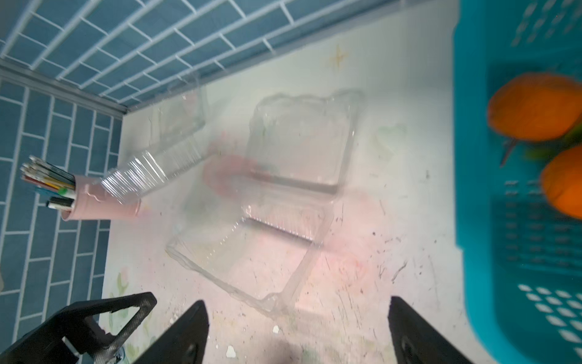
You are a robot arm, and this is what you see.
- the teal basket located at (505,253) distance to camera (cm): 19.6
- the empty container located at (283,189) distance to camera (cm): 33.0
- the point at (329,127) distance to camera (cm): 30.7
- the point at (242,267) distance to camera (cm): 34.5
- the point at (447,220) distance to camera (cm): 22.2
